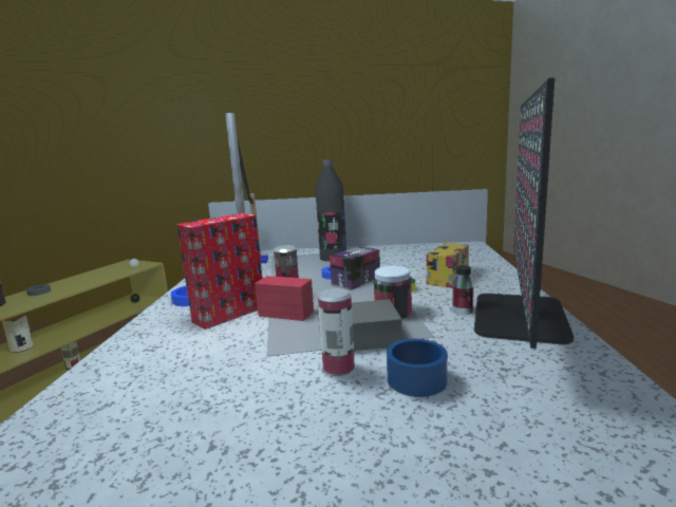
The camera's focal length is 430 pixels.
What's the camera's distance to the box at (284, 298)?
91.1cm

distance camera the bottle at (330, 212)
131.0cm

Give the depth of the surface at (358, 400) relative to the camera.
62.4cm

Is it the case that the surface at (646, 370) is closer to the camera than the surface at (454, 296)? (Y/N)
N

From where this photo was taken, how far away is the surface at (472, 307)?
90.4cm

